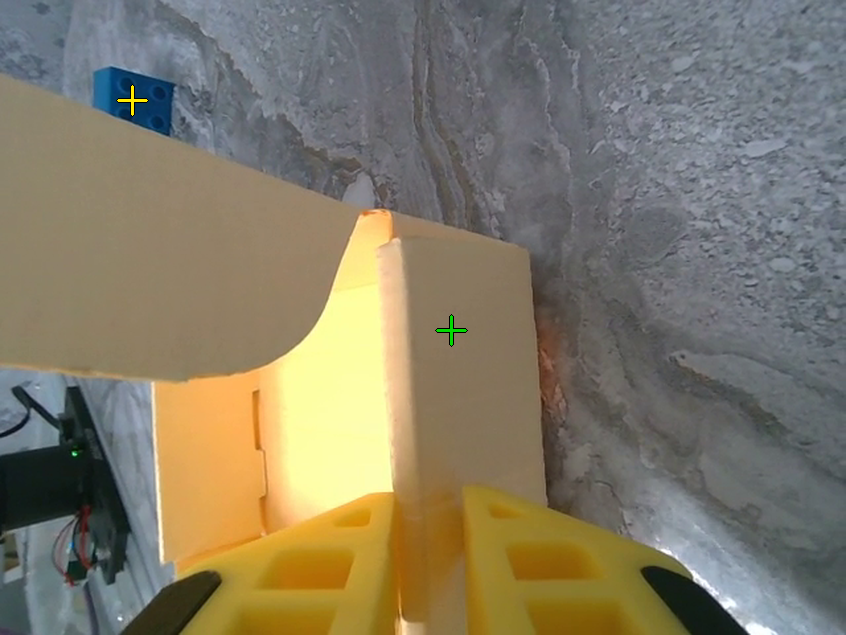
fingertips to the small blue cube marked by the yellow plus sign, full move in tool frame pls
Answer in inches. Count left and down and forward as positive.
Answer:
[6.3, -2.4, 9.4]
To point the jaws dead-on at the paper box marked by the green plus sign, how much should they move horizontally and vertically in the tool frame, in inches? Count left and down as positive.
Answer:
[-0.2, -1.1]
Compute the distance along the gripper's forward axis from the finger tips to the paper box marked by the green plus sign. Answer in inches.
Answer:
0.6
